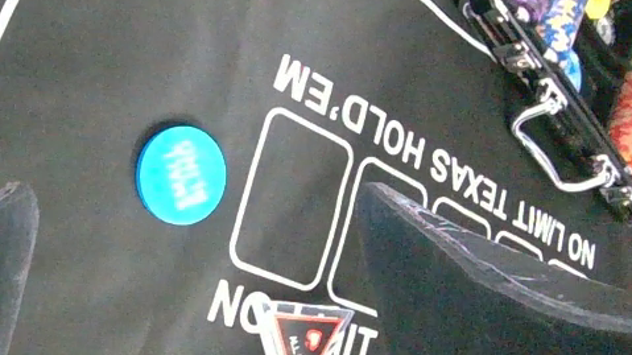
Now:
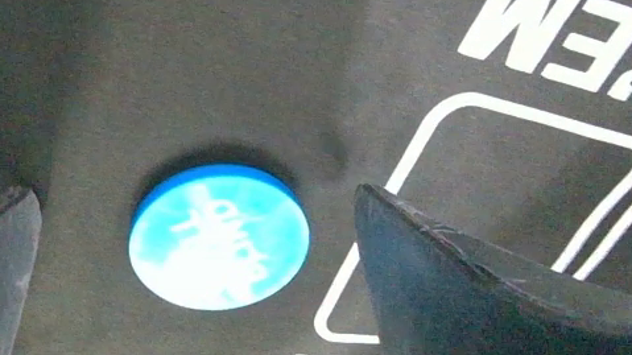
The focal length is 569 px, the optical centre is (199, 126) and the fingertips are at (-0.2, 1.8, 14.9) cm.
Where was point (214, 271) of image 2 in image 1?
[181, 191]
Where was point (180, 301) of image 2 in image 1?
[162, 216]
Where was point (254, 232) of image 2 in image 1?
[200, 165]
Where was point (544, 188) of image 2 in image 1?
[319, 162]
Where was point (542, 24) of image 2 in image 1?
[299, 80]
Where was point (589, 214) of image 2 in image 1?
[339, 183]
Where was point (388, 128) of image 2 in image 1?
[252, 119]
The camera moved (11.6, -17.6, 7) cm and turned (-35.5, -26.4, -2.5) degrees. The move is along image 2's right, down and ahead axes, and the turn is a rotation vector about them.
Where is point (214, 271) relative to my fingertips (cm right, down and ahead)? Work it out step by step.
Same point in image 1: (181, 191)
Lens distortion: small
Without the rotation = (181, 191) rotated by (35.5, 26.4, 2.5) degrees = (494, -205)
Disparity in y = -205 - 271 = -476 px
Pixels from centre = -205 - 126 = -331 px
Depth = (focal length * move down - pixels from centre * move ahead) / disparity = (569 * (-17.6) - (-331) * 7) / (-476) = (-10014.4 - (-2317)) / (-476) = -7697.4 / (-476) = 16.2 cm
Right of the camera = (x - centre x) * depth / focal length = (214 - 199) * 16.2 / 569 = 0.4 cm
Down from the camera = (y - centre y) * depth / focal length = (271 - 126) * 16.2 / 569 = 4.1 cm
Offset = (right, down, depth) - fingertips = (0.4, 4.1, 16.2) - (-0.2, 1.8, 14.9) = (0.6, 2.3, 1.3) cm
If I closed now, would that point be between the fingertips? no
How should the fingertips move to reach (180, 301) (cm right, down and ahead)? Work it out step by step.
Same point in image 1: (162, 216)
Lens distortion: small
Without the rotation = (162, 216) rotated by (35.5, 26.4, 2.5) degrees = (463, -169)
Disparity in y = -169 - 301 = -470 px
Pixels from centre = -169 - 126 = -295 px
Depth = (focal length * move down - pixels from centre * move ahead) / disparity = (569 * (-17.6) - (-295) * 7) / (-470) = (-10014.4 - (-2065)) / (-470) = -7949.4 / (-470) = 16.9 cm
Right of the camera = (x - centre x) * depth / focal length = (180 - 199) * 16.9 / 569 = -0.6 cm
Down from the camera = (y - centre y) * depth / focal length = (301 - 126) * 16.9 / 569 = 5.2 cm
Offset = (right, down, depth) - fingertips = (-0.6, 5.2, 16.9) - (-0.2, 1.8, 14.9) = (-0.4, 3.4, 2.0) cm
If I closed now, would that point be between the fingertips? no
